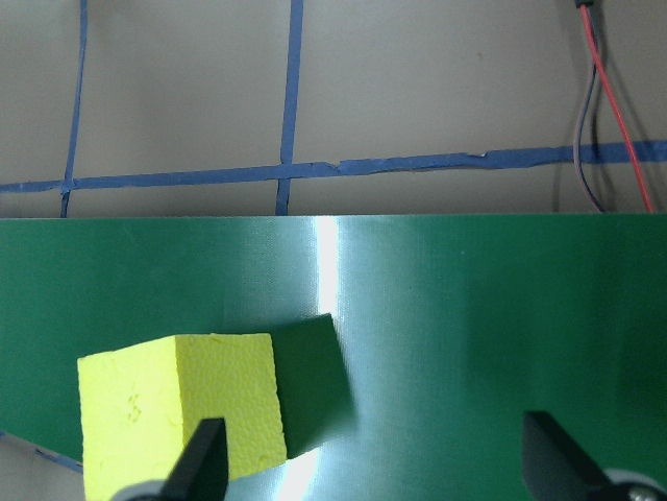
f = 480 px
The block @ (182, 416) is at a depth of 18.7 cm.
The distance separating the surface at (369, 71) and the block @ (182, 416) is roughly 22.3 cm.
Comparing the surface at (608, 196) and the surface at (228, 160), the more distant object is the surface at (228, 160).
Looking at the surface at (236, 472) and the surface at (591, 444), what sits nearer the lens is the surface at (591, 444).
The image puts the surface at (369, 71) at a depth of 30.0 cm.
